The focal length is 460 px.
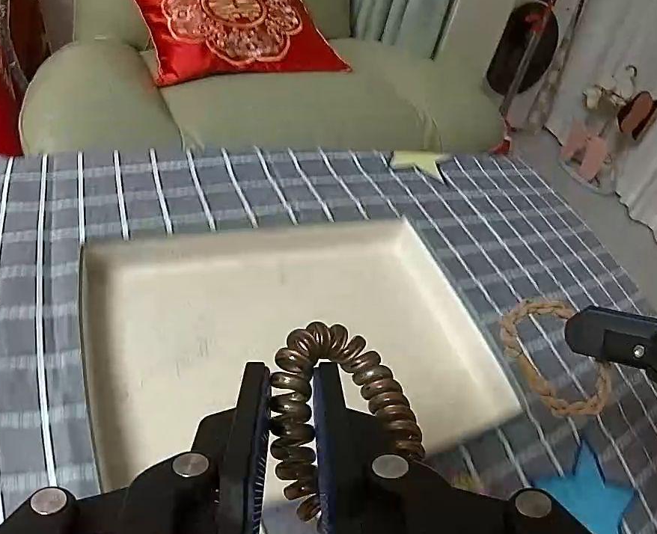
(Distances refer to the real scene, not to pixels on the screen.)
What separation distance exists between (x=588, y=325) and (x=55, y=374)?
12.35 inches

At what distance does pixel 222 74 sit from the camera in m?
0.83

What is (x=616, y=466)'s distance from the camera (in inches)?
12.86

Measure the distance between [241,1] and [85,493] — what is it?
0.96 meters

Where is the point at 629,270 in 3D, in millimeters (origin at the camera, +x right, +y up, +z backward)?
(1329, -21, -1722)

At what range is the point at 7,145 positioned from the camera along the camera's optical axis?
0.67m

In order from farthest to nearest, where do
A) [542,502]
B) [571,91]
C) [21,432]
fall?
[571,91]
[21,432]
[542,502]

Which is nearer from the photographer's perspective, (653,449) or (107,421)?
(107,421)

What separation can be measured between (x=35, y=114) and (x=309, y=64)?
564mm

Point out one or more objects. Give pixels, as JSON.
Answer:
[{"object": "coil bracelet", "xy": [349, 405]}]

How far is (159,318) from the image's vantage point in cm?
31.9

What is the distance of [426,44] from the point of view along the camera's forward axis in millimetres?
1218

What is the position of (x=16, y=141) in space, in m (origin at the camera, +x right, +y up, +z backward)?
(-0.568, 0.230, -0.685)

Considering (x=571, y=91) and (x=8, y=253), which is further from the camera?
(x=571, y=91)

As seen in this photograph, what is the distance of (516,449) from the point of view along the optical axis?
1.048ft

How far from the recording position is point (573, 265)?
516 mm

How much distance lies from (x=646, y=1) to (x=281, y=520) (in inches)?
103.98

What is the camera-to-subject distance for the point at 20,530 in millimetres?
50
